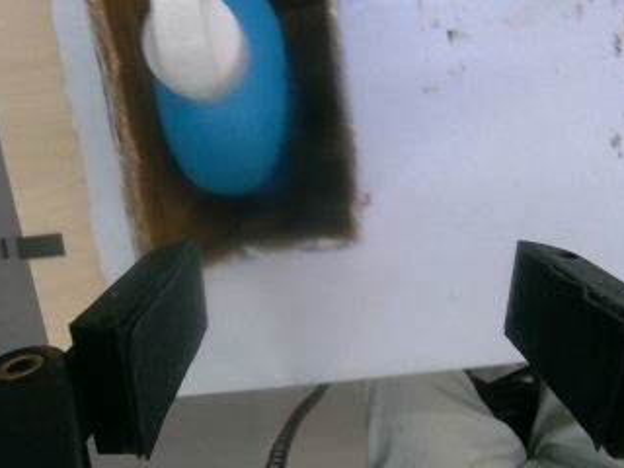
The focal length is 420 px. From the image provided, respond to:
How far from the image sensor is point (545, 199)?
0.318 m

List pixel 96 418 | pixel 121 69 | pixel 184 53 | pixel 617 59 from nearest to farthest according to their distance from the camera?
pixel 96 418 → pixel 184 53 → pixel 121 69 → pixel 617 59

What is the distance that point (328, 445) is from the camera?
41.58 inches

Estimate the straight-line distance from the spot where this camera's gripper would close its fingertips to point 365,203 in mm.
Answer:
222

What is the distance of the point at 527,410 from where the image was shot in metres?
0.560

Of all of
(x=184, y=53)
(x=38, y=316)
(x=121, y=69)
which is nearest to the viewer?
(x=184, y=53)

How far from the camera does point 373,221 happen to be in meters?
0.332

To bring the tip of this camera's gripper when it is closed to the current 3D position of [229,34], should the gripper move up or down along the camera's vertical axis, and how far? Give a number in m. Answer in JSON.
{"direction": "up", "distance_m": 0.071}

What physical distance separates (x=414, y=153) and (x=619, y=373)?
0.271 metres

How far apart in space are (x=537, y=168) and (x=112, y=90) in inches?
11.37

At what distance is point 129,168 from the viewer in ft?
0.593

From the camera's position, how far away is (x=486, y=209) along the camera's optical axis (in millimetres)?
323

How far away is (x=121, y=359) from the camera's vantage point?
0.212ft

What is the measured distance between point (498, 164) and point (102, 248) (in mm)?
329

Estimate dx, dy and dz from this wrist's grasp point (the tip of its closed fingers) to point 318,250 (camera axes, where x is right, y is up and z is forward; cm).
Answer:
(-0.5, -0.6, 22.6)

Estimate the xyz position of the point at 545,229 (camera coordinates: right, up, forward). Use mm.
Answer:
(178, 4, 321)

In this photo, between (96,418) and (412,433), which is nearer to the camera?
(96,418)

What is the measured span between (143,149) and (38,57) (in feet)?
0.854

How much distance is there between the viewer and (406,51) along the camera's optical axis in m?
0.313

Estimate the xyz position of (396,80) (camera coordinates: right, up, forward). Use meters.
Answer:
(0.064, 0.115, 0.316)

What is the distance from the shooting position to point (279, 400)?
3.456 ft

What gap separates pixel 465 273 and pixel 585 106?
15.1 centimetres

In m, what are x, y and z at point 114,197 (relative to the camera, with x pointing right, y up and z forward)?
(-0.165, 0.030, 0.354)

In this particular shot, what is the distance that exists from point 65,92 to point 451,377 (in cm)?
50.0

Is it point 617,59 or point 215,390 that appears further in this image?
point 215,390

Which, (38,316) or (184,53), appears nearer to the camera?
(184,53)

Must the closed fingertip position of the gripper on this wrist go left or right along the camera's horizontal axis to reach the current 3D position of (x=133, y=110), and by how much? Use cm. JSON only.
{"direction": "left", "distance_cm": 8.5}
